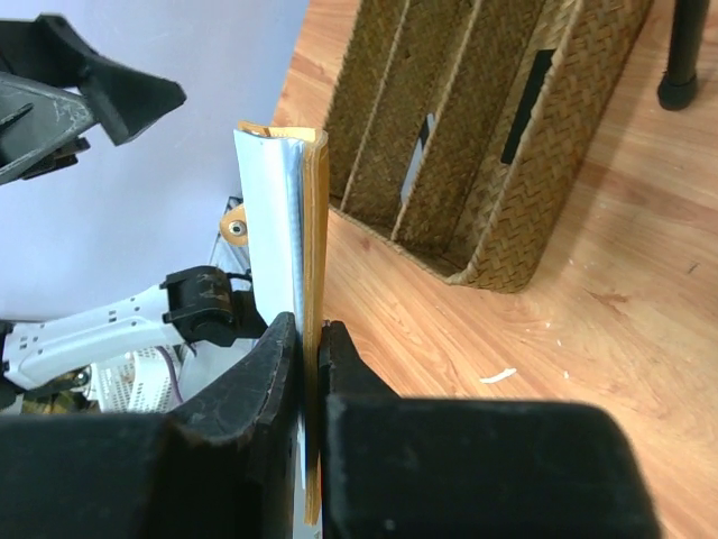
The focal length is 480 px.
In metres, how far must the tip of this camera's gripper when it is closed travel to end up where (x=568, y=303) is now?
0.235

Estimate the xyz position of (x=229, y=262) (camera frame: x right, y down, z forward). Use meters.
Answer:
(-0.224, -0.013, 0.822)

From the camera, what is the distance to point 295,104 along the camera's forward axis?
0.692 metres

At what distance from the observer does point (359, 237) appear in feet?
1.727

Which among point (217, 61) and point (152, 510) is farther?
point (217, 61)

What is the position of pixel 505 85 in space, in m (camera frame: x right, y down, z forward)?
(0.113, -0.142, 0.376)

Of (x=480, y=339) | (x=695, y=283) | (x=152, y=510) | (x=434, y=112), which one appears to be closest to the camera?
(x=152, y=510)

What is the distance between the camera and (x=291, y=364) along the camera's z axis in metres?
0.104

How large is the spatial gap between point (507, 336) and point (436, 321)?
73mm

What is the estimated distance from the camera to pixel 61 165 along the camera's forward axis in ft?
1.010

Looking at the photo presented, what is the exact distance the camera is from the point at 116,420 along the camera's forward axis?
3.3cm

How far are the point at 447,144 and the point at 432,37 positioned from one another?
0.121 meters

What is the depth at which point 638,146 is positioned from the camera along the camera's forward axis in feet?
0.986

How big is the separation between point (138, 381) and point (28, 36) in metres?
0.769

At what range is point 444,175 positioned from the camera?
0.381 m

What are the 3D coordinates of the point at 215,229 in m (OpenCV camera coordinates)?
(-0.264, -0.074, 0.874)

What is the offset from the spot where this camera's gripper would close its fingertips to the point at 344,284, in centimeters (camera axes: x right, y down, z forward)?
(-0.2, 0.0, 39.2)

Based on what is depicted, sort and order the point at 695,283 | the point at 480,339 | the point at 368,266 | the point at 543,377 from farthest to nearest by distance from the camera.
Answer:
the point at 368,266 > the point at 480,339 > the point at 543,377 > the point at 695,283

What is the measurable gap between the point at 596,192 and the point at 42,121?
1.098 ft

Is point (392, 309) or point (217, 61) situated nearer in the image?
point (392, 309)

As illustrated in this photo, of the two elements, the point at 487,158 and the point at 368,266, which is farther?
the point at 368,266

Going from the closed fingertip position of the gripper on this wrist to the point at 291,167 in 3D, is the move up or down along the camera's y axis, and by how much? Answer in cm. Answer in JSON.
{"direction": "up", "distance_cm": 4.0}

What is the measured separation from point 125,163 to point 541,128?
0.662 meters

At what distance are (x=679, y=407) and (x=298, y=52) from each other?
0.641 m

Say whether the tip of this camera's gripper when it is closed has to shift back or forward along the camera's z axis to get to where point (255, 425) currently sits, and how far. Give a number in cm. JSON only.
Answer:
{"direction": "back", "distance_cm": 8.0}

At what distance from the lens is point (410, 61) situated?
42.0 cm

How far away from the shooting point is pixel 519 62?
375 millimetres
